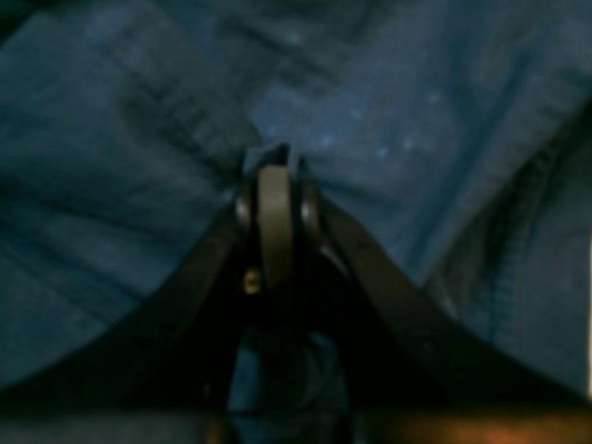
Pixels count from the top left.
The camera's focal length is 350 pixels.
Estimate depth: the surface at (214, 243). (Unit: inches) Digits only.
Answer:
3.2
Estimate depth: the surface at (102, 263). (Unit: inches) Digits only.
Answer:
4.3
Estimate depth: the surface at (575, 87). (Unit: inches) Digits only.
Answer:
4.2
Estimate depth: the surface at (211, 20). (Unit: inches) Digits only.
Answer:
4.2
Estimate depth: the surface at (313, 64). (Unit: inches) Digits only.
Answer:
4.5
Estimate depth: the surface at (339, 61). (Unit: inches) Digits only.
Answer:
4.5
